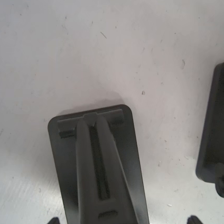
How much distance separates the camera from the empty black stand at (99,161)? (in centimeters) About 9.7 cm.
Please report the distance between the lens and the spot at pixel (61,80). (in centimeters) 15.8 cm, roughly.
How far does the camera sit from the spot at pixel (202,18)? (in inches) 7.2 in or so.
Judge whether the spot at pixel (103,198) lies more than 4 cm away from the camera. yep
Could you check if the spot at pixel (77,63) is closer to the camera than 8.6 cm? nope
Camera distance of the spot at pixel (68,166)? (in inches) 5.7 in, roughly.
